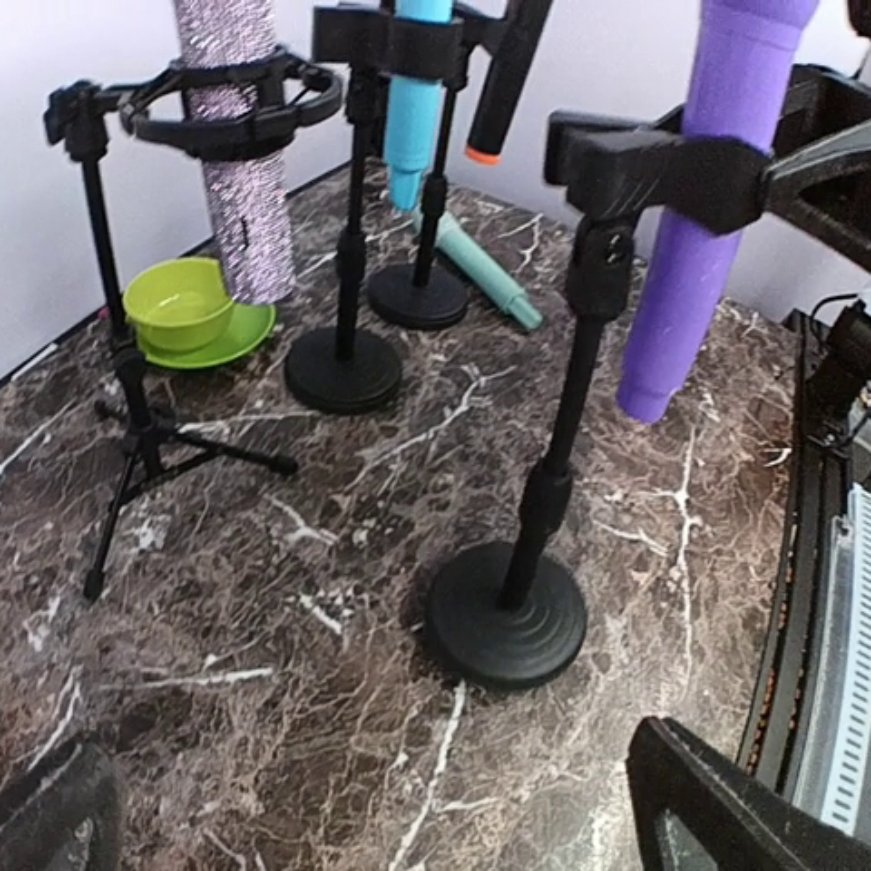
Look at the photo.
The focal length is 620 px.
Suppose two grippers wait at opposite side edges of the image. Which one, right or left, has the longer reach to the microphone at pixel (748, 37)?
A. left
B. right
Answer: A
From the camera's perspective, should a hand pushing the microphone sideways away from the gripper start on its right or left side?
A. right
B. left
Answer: B
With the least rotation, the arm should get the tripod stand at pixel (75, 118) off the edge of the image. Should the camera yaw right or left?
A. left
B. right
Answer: B
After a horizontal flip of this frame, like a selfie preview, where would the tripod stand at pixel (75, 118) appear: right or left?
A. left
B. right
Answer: B
